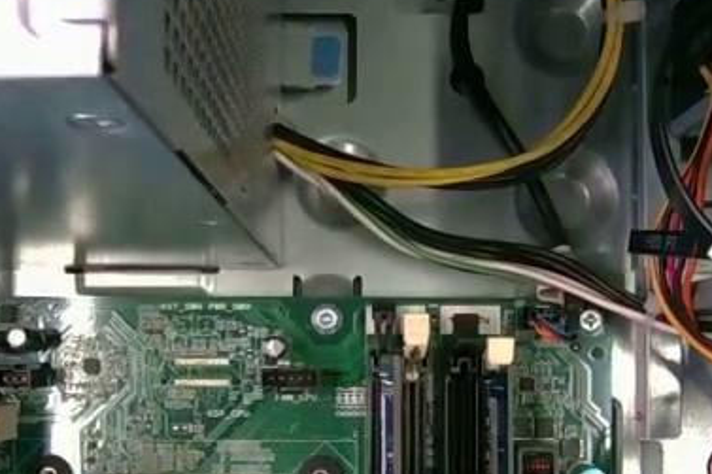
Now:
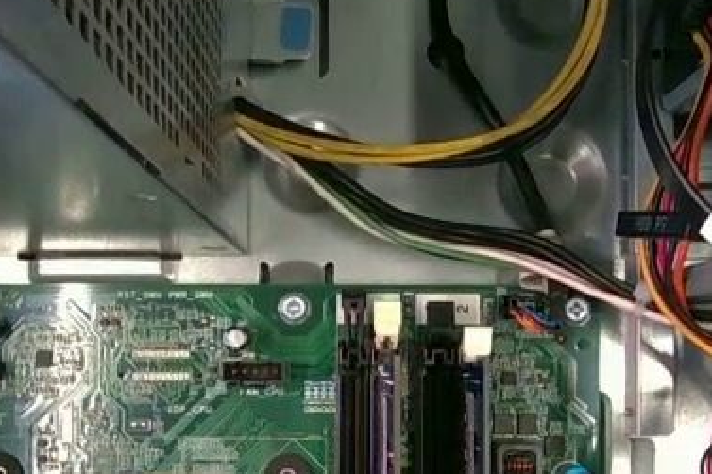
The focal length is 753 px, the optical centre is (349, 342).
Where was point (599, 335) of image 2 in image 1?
[611, 344]
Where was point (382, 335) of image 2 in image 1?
[411, 344]
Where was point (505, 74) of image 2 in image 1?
[522, 99]
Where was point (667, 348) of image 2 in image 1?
[674, 356]
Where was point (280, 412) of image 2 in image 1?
[313, 416]
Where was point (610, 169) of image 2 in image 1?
[622, 188]
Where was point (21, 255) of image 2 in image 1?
[68, 269]
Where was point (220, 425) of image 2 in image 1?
[257, 429]
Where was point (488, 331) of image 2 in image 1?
[510, 341]
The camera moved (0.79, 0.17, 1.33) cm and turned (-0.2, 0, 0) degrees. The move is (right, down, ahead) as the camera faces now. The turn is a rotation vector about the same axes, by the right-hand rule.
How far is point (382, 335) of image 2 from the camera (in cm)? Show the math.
Match in image 1: (411, 344)
Lens distortion: small
Without the rotation = (411, 344) rotated by (0.2, 0, 0) degrees = (411, 341)
Disparity in x = 411 − 382 = 29 px
Pixels from centre = 411 − 349 = 62 px
Depth = (focal length × move right − pixels from centre × move ahead) ÷ disparity = (753 × 0.79 − 62 × 1.33) ÷ 29 = (594.87 − 82.46) ÷ 29 = 512.41 ÷ 29 = 17.7 cm
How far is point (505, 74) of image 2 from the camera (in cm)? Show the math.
Match in image 1: (522, 99)
Lens distortion: small
Without the rotation = (522, 99) rotated by (0.2, 0, 0) degrees = (522, 96)
Disparity in y = 96 − 74 = 22 px
Pixels from centre = 96 − 342 = -246 px
Depth = (focal length × move down − pixels from centre × move ahead) ÷ disparity = (753 × 0.17 − (-246) × 1.33) ÷ 22 = (128.01 − (-327.18)) ÷ 22 = 455.19 ÷ 22 = 20.7 cm
